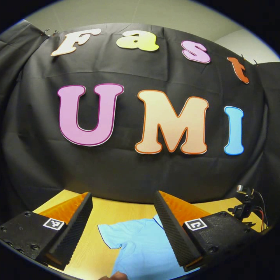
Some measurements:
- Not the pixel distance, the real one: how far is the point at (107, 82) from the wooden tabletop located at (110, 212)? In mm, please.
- 651 millimeters
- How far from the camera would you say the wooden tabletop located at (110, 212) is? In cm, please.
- 45.2 centimeters
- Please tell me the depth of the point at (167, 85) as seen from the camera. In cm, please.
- 50.6 centimeters
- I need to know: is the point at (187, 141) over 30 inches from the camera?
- no
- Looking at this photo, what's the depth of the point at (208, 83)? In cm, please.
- 51.5 centimeters
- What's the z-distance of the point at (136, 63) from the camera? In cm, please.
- 49.3 centimeters
